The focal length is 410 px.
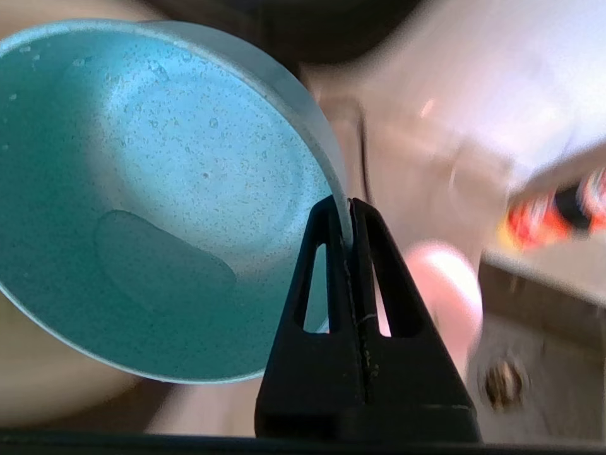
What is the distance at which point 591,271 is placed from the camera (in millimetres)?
612

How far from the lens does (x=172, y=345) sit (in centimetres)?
15.2

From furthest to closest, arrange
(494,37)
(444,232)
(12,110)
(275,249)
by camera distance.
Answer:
(444,232) → (494,37) → (275,249) → (12,110)

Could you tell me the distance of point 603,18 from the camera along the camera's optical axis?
1.159 feet

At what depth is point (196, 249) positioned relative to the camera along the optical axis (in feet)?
0.565

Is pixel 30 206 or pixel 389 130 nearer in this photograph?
pixel 30 206

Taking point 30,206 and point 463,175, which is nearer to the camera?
point 30,206

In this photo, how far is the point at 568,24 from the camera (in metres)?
0.364

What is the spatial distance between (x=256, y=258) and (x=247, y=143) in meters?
0.049

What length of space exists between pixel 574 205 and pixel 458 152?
0.510 ft

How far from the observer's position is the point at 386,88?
48.0cm

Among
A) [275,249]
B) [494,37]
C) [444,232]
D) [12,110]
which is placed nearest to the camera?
[12,110]

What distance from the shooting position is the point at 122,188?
0.525 ft

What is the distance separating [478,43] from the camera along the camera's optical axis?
400 millimetres

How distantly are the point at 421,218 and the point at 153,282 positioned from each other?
0.430 m

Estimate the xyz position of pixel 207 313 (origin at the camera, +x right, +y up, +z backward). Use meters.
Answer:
(-0.039, -0.035, -0.163)

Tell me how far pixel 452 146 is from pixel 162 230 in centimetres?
47.3

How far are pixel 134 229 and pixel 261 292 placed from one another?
57mm

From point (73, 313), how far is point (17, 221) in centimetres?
3.5

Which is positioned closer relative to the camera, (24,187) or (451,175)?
(24,187)

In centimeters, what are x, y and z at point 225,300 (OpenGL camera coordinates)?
(-3.2, -3.0, -16.7)

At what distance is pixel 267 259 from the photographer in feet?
0.560

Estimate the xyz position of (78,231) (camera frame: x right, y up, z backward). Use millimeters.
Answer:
(-83, -2, -149)
